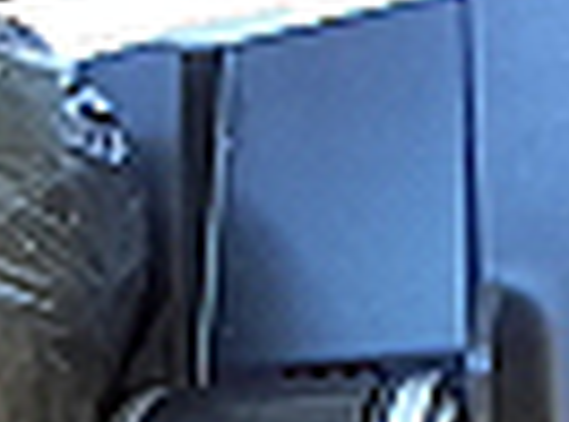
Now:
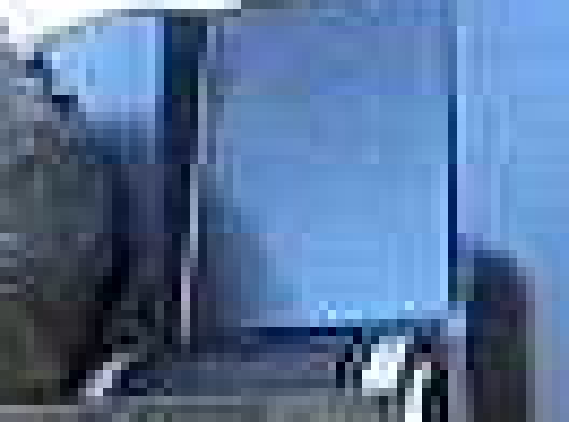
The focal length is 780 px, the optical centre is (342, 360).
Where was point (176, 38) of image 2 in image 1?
[193, 73]
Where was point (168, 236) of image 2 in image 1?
[187, 271]
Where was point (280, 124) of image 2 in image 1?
[297, 158]
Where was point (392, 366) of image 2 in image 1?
[417, 408]
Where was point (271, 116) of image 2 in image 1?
[288, 150]
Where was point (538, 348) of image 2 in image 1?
[562, 387]
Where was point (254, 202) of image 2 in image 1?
[272, 235]
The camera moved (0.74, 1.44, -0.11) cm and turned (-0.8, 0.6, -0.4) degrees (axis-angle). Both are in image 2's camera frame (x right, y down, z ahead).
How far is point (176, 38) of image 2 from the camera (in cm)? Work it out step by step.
In image 1: (193, 73)
Lens distortion: small
Without the rotation = (193, 73) rotated by (0.8, -0.6, 0.4) degrees = (186, 59)
Shift in y = 59 − 38 = 21 px
Pixels from centre = 59 − 360 = -301 px
Depth = (focal length × move down − pixels from centre × move ahead) ÷ shift = (780 × 1.44 − (-301) × (-0.11)) ÷ 21 = (1123.2 − 33.11) ÷ 21 = 1090.09 ÷ 21 = 51.9 cm
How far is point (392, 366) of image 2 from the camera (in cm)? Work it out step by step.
In image 1: (417, 408)
Lens distortion: small
Without the rotation = (417, 408) rotated by (0.8, -0.6, 0.4) degrees = (408, 398)
Shift in y = 398 − 366 = 32 px
Pixels from centre = 398 − 360 = 38 px
Depth = (focal length × move down − pixels from centre × move ahead) ÷ shift = (780 × 1.44 − 38 × (-0.11)) ÷ 32 = (1123.2 − (-4.18)) ÷ 32 = 1127.38 ÷ 32 = 35.2 cm
